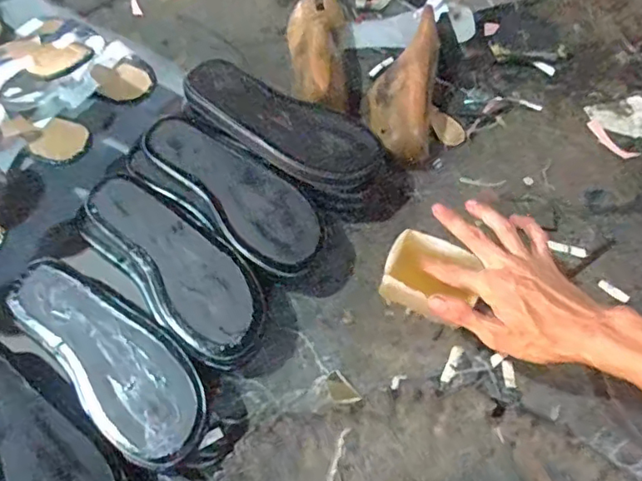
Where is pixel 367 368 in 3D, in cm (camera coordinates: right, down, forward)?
(4.8, 13.3, 58.2)

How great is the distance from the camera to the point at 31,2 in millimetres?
776

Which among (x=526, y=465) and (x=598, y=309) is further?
(x=526, y=465)

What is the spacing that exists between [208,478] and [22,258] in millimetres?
299

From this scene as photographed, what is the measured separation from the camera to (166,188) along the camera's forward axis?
615 mm

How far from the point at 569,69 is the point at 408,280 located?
1.374 feet

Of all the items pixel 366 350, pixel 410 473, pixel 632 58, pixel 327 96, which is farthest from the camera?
pixel 632 58

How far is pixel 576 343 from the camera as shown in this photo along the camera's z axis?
0.465 m

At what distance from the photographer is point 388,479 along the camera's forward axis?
523 mm

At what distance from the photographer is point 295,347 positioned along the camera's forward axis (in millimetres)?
581

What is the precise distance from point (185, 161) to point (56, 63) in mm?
165

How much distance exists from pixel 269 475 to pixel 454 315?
226 mm

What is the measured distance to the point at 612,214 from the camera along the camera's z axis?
66.7cm

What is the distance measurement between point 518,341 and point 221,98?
0.408 metres

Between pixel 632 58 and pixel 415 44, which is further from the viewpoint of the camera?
pixel 632 58

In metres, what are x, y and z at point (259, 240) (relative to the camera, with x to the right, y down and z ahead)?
(-0.065, 0.000, 0.586)

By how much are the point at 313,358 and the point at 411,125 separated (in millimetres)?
298

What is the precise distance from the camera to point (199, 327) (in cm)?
54.7

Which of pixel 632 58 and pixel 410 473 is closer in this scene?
pixel 410 473

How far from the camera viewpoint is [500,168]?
693 mm

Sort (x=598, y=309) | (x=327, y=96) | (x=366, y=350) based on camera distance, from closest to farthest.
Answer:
(x=598, y=309)
(x=366, y=350)
(x=327, y=96)

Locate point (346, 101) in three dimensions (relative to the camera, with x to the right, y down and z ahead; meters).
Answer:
(0.032, -0.173, 0.692)

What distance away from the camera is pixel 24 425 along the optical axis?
491 millimetres
